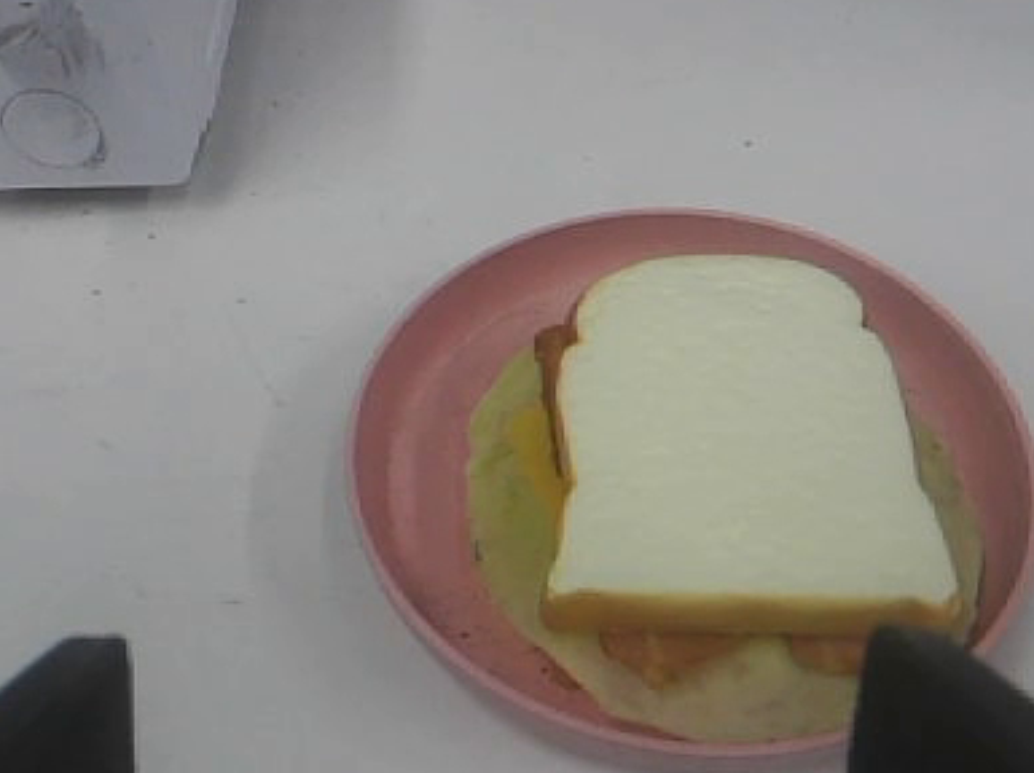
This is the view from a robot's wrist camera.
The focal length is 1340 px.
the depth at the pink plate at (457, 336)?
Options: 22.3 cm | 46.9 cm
46.9 cm
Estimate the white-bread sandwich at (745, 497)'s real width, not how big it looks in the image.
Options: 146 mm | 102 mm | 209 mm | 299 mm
102 mm
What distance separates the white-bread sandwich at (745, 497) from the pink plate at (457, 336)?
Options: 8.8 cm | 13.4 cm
13.4 cm
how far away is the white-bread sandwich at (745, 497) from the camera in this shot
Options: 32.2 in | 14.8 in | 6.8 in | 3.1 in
14.8 in
